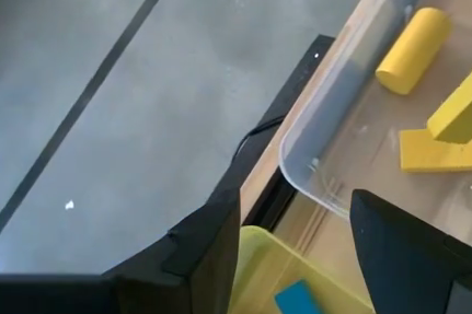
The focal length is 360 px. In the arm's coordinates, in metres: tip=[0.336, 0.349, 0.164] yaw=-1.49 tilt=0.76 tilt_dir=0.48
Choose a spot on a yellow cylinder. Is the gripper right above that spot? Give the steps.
Yellow cylinder: pixel (412, 48)
Spot straight below the gripper: (363, 244)
Gap right in the image ≈ 0.050 m
Gap up in the image ≈ 0.134 m
Image right, in the arm's axes = (cos(yaw), sin(yaw)) = (cos(-1.49), sin(-1.49)) = (0.081, -0.997)
Image up, in the arm's axes = (-sin(yaw), cos(yaw)) = (0.997, 0.081)
Move = gap right * image right + gap up * image up = 0.050 * (0.081, -0.997) + 0.134 * (0.997, 0.081) = (0.138, -0.039) m
Goal = tip + move = (0.336, 0.349) + (0.138, -0.039) = (0.474, 0.310) m
Distance to move = sqrt(0.138^2 + (-0.039)^2) = 0.143 m
Lined up (within 0.02 m)? 0.143 >= 0.02, so no
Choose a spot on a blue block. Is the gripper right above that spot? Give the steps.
Blue block: pixel (299, 306)
Spot straight below the gripper: (363, 244)
Gap right in the image ≈ -0.045 m
Gap up in the image ≈ -0.043 m
Image right, in the arm's axes = (cos(yaw), sin(yaw)) = (cos(-1.49), sin(-1.49)) = (0.081, -0.997)
Image up, in the arm's axes = (-sin(yaw), cos(yaw)) = (0.997, 0.081)
Move = gap right * image right + gap up * image up = -0.045 * (0.081, -0.997) + (-0.043) * (0.997, 0.081) = (-0.047, 0.041) m
Goal = tip + move = (0.336, 0.349) + (-0.047, 0.041) = (0.289, 0.390) m
Distance to move = sqrt((-0.047)^2 + 0.041^2) = 0.062 m
Lined up (within 0.02 m)? 0.062 >= 0.02, so no
